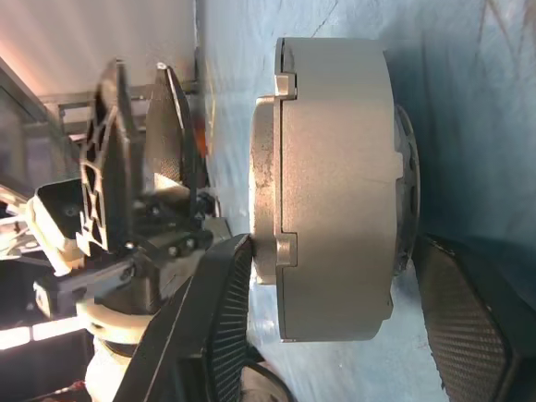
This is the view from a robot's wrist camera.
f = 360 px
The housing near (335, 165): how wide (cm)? 4.6 cm
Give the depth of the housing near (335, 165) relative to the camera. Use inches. 3.3 in
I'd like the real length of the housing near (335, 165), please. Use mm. 85 mm
